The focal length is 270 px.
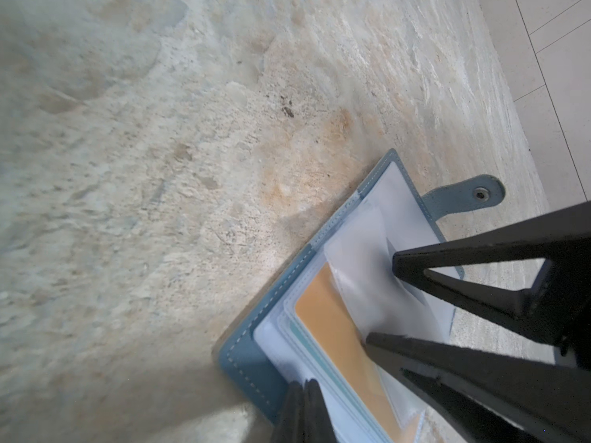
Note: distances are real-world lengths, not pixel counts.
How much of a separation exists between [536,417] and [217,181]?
116 millimetres

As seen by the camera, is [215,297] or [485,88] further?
[485,88]

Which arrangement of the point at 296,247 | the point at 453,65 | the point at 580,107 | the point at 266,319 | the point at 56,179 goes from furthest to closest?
1. the point at 580,107
2. the point at 453,65
3. the point at 296,247
4. the point at 266,319
5. the point at 56,179

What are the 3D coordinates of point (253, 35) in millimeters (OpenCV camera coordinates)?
(-20, -85, 139)

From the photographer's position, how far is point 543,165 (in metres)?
0.55

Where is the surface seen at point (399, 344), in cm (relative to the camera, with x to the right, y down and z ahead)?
(4.0, 4.4, 9.7)

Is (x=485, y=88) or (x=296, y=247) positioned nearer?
(x=296, y=247)

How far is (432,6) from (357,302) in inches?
15.07

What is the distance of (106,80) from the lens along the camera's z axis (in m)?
0.09

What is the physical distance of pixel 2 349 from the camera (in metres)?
0.06

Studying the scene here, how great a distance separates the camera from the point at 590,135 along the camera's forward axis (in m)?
0.49

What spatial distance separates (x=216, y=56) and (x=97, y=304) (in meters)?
0.10

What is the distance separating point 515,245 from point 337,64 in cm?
14.1

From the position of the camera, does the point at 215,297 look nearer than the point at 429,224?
Yes

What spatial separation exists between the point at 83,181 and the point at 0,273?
29 mm

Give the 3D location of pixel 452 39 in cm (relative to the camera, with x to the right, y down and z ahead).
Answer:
(20.5, -22.0, 35.9)

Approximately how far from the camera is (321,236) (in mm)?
124

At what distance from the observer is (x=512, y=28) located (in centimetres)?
56.1

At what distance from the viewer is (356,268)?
13.1 centimetres

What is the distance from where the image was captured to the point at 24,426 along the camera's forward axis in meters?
0.06

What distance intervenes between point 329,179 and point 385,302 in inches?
2.64

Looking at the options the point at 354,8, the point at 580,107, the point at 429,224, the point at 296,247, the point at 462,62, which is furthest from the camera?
the point at 580,107

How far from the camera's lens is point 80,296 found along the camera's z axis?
0.234 ft
